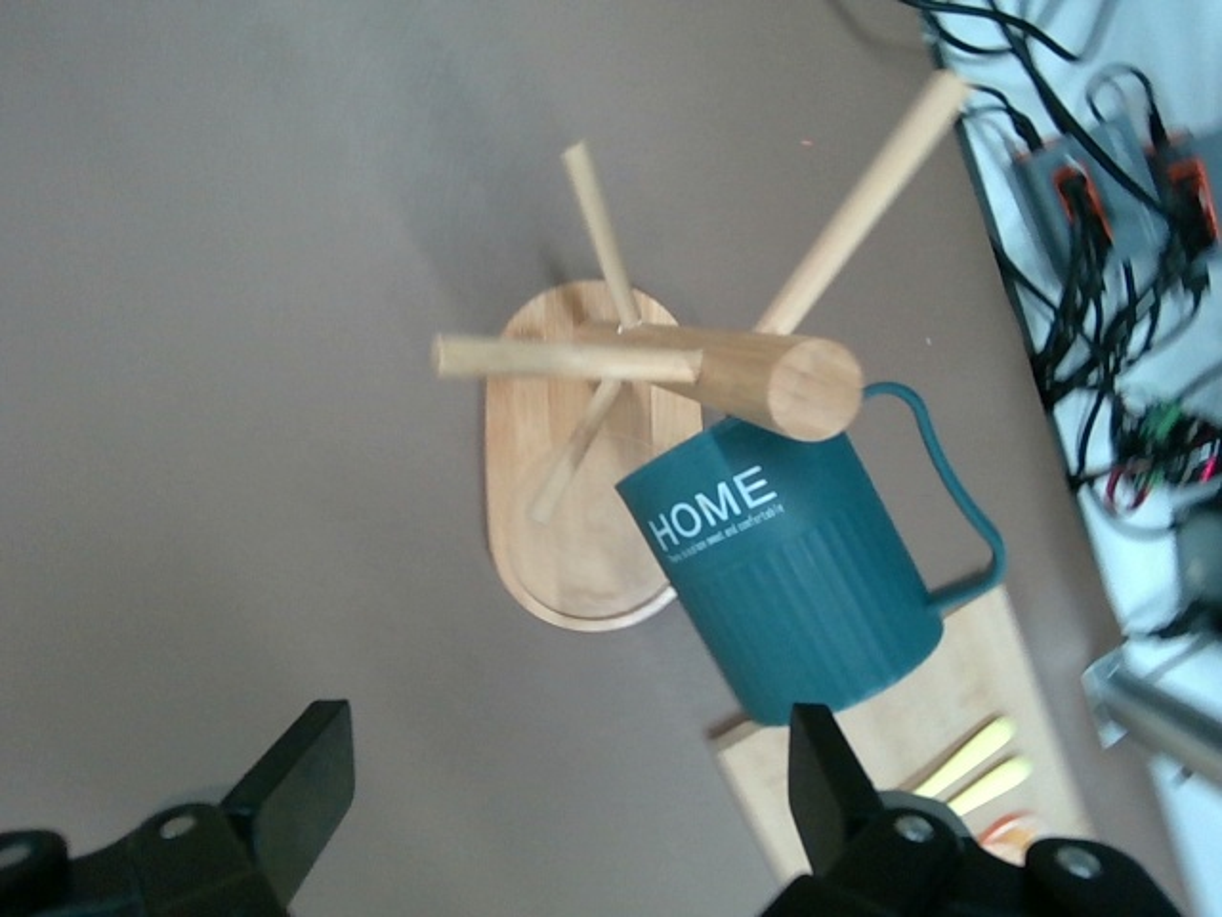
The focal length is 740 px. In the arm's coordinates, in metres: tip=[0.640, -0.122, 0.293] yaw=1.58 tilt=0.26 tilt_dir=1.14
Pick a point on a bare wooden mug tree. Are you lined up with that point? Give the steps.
Bare wooden mug tree: pixel (569, 554)
Where the gripper would land: (484, 478)
Gap right in the picture ≈ 0.051 m
Gap up in the picture ≈ -0.052 m
Picture right, in the arm's axes = (cos(yaw), sin(yaw)) = (cos(1.58), sin(1.58)) = (-0.009, 1.000)
Picture up, in the arm's axes = (-sin(yaw), cos(yaw)) = (-1.000, -0.009)
Move = gap right × picture right + gap up × picture up = 0.051 × (-0.009, 1.000) + (-0.052) × (-1.000, -0.009) = (0.052, 0.051) m
Goal = tip + move = (0.640, -0.122) + (0.052, 0.051) = (0.692, -0.071) m
Distance to move = √(0.052² + 0.051²) = 0.073 m
Lined up (within 0.02 m)? 0.073 ≥ 0.02, so no
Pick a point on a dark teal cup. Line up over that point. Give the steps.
Dark teal cup: pixel (770, 533)
Where the gripper would land: (484, 478)
Gap right in the picture ≈ 0.071 m
Gap up in the picture ≈ 0.028 m (measured in the arm's xy plane; from this camera angle, the point appears below the landing spot)
Picture right, in the arm's axes = (cos(yaw), sin(yaw)) = (cos(1.58), sin(1.58)) = (-0.009, 1.000)
Picture up, in the arm's axes = (-sin(yaw), cos(yaw)) = (-1.000, -0.009)
Move = gap right × picture right + gap up × picture up = 0.071 × (-0.009, 1.000) + 0.028 × (-1.000, -0.009) = (-0.029, 0.071) m
Goal = tip + move = (0.640, -0.122) + (-0.029, 0.071) = (0.611, -0.051) m
Distance to move = √((-0.029)² + 0.071²) = 0.077 m
Lined up to begin with (within 0.02 m)? 0.077 ≥ 0.02, so no
